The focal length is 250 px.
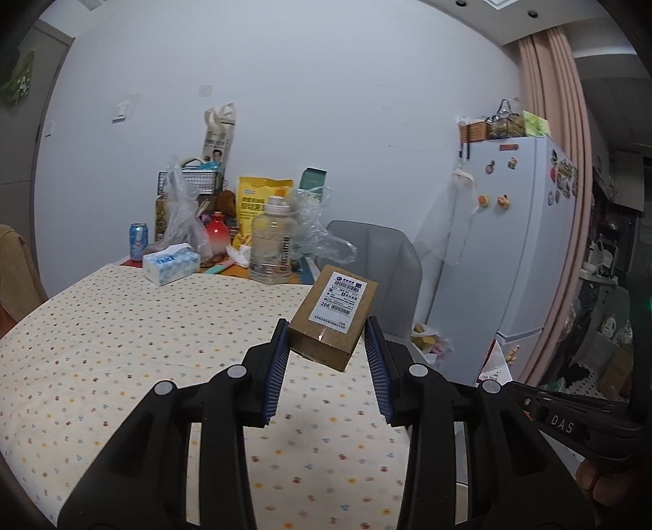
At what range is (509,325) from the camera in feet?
2.646

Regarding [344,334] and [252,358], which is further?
[344,334]

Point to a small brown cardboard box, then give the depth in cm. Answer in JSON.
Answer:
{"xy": [333, 316], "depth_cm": 11.7}

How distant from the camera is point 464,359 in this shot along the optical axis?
1.024 m

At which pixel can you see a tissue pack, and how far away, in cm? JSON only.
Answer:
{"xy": [171, 263], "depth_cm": 52.5}

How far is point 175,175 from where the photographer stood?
683 millimetres

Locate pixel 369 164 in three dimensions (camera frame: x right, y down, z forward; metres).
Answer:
(0.202, -0.451, 1.089)

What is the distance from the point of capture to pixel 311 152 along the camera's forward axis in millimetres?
1031

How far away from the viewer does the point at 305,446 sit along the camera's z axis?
0.215 meters

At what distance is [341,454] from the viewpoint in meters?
0.209

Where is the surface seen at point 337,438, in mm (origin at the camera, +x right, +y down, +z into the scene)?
(13, 199, 232)

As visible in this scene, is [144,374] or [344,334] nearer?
[344,334]

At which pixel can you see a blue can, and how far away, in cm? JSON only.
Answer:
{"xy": [138, 241], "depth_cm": 60.7}

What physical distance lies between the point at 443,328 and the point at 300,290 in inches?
37.33

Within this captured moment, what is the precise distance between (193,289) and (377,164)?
0.946 meters

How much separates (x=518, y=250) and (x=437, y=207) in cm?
50.1

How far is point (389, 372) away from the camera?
7.8 centimetres

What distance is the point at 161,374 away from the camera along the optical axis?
25.9cm

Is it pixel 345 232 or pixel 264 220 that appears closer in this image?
pixel 264 220

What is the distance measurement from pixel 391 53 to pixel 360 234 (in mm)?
1001

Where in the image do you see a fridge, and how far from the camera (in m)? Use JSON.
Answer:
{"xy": [525, 244], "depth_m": 0.761}

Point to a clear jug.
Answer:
(270, 244)
